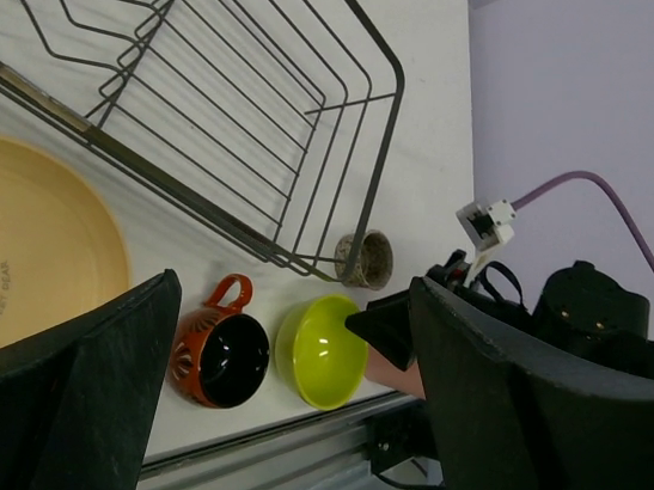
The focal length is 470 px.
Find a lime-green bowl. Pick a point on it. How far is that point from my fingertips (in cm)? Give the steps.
Where the fingertips would meet: at (292, 283), depth ≈ 14.9 cm
Lime-green bowl: at (319, 355), depth ≈ 50.0 cm
Ahead = object depth - fingertip depth = 50.0 - 14.9 = 35.1 cm
Right of the fingertips ≈ 1.5 cm
Down from the fingertips ≈ 11.9 cm
Total distance = √(ahead² + right² + down²) = √(35.1² + 1.5² + 11.9²) = 37.1 cm
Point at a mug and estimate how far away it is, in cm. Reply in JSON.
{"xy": [221, 350], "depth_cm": 41.1}
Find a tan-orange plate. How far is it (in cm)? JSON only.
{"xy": [30, 253], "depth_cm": 31.8}
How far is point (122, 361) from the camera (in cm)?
10.6
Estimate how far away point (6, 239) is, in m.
0.31
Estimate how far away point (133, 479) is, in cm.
11.3
